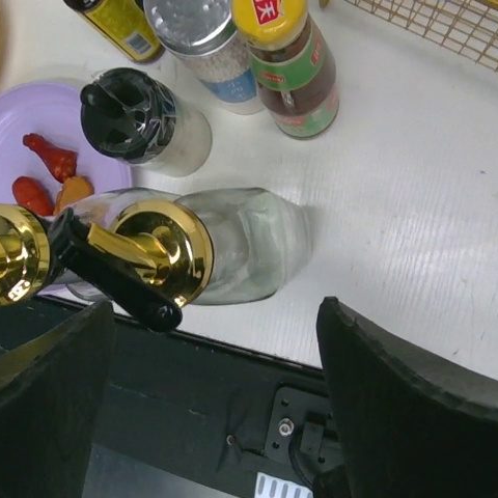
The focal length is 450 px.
the gold-capped pump bottle seen at 151,249 L/R of the fingertips = Left.
the silver-lid jar seen at 194,28 L/R of the fingertips = Left.
the silver-lid jar seen at 194,28 approach-axis distance ahead of gripper = 166 mm.
camera range to the gold-capped pump bottle seen at 151,249 = 127 mm.
